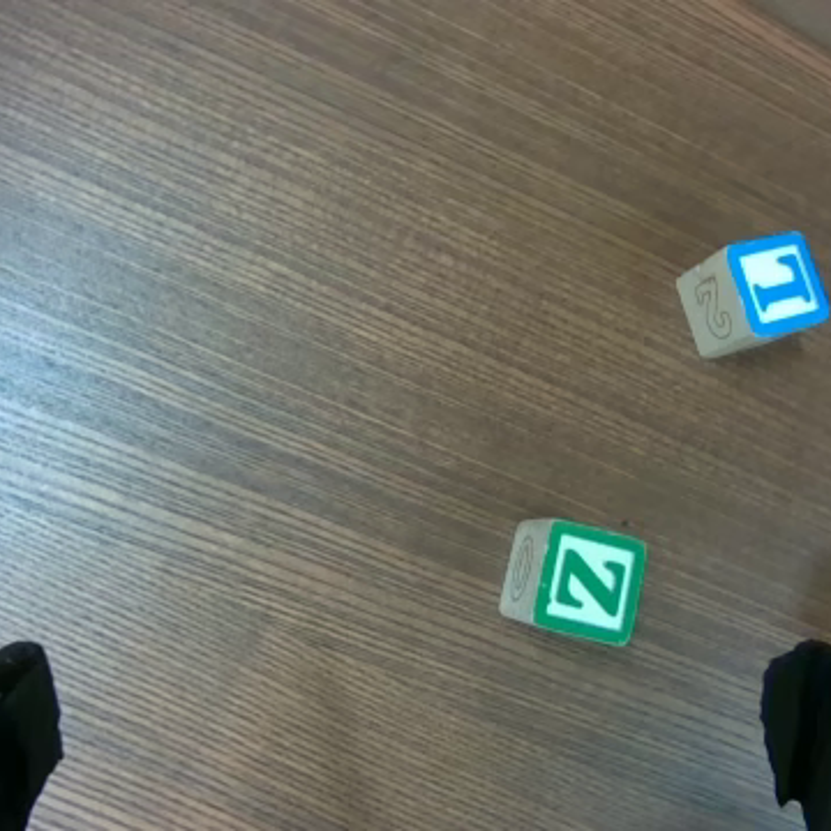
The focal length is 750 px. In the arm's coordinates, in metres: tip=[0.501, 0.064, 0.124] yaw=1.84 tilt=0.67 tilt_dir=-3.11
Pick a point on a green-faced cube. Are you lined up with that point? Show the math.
Green-faced cube: pixel (573, 578)
Where the gripper would land, going straight down: (339, 614)
Gap right in the image ≈ 0.062 m
Gap up in the image ≈ 0.012 m
Image right, in the arm's axes = (cos(yaw), sin(yaw)) = (cos(1.84), sin(1.84)) = (-0.266, 0.964)
Image up, in the arm's axes = (-sin(yaw), cos(yaw)) = (-0.964, -0.266)
Move = gap right × image right + gap up × image up = 0.062 × (-0.266, 0.964) + 0.012 × (-0.964, -0.266) = (-0.028, 0.057) m
Goal = tip + move = (0.501, 0.064) + (-0.028, 0.057) = (0.473, 0.121) m
Length of the move = √((-0.028)² + 0.057²) = 0.064 m
Lined up (within 0.02 m)? 0.064 ≥ 0.02, so no
